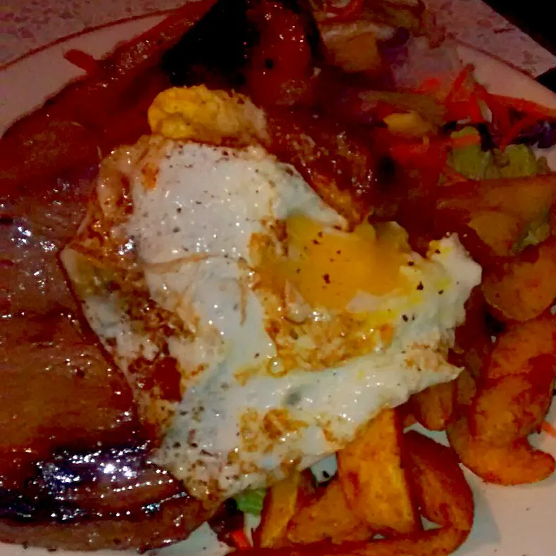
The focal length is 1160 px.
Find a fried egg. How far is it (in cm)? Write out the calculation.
Location: (254, 310)
Edges: (79, 231), (450, 378)
Apparent size = √((450 - 79)² + (378 - 231)²) = 399 px
Actual size ≈ 13.3 cm
Depth = focal length × actual size / apparent size = 1160 × 13.3 / 399 = 38.7 cm
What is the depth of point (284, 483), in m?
0.386
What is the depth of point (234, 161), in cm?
38.9
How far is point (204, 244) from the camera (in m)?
0.386
